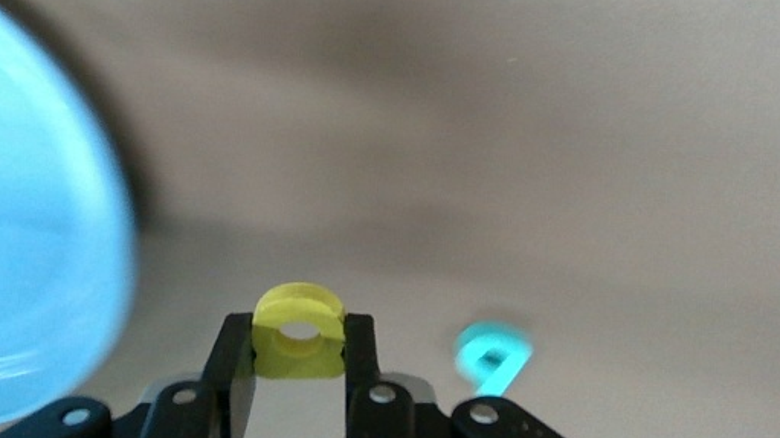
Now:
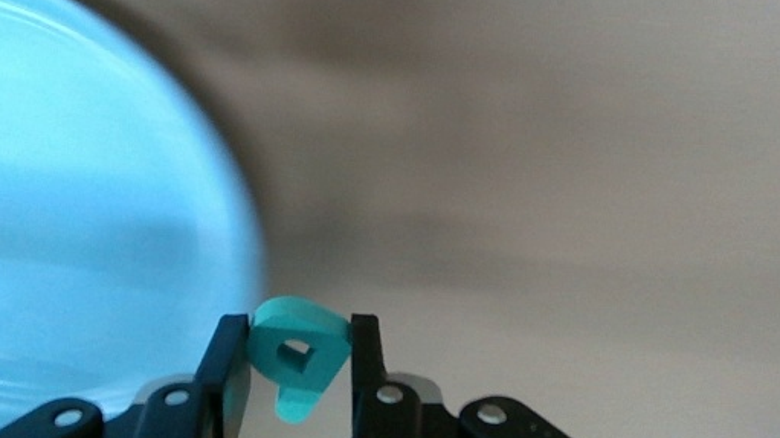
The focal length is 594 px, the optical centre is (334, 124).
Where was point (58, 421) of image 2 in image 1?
on the gripper
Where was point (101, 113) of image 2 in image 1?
out of view
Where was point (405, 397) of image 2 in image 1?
on the gripper
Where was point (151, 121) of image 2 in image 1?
[37, 104]
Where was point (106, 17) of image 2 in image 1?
[3, 5]
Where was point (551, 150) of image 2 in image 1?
[407, 167]
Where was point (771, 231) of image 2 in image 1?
[606, 260]
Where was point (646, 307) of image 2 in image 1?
[494, 321]
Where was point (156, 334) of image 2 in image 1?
[35, 306]
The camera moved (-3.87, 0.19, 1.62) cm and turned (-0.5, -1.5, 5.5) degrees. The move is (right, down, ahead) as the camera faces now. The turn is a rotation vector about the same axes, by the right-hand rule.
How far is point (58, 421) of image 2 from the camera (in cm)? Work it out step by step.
Same point in image 1: it moves with the camera, so can't triangulate
Depth by eye ≈ 10.6 cm
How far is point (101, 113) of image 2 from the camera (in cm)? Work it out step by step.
Same point in image 1: out of view, so can't triangulate
Depth by eye ≈ 19.0 cm
